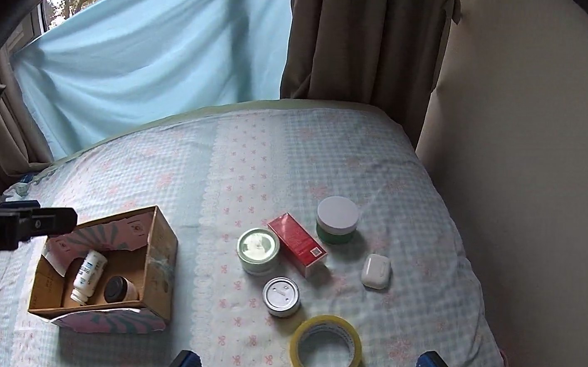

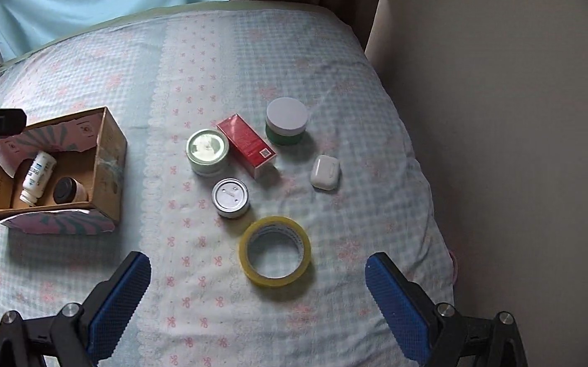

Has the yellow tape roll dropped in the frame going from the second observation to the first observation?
Yes.
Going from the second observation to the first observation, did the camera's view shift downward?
No.
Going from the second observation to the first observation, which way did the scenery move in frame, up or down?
Down.
